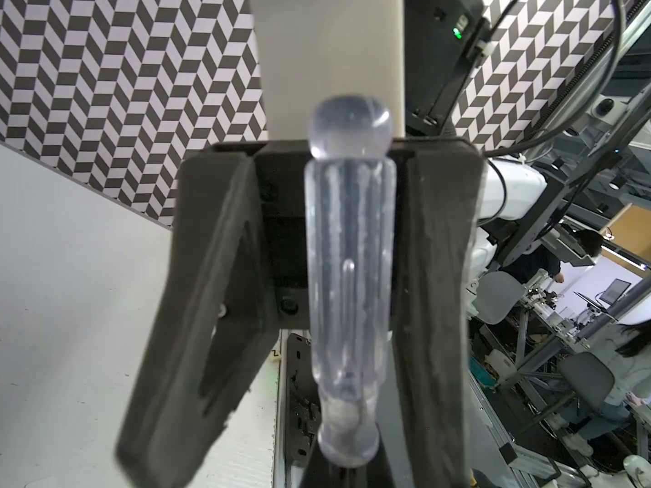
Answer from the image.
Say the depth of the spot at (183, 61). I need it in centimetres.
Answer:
51.7 centimetres
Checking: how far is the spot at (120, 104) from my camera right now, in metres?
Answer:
0.529 metres
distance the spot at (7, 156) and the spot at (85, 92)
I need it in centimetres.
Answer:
15.1 centimetres
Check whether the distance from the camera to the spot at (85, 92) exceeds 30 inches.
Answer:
No
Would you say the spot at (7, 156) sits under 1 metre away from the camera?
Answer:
Yes
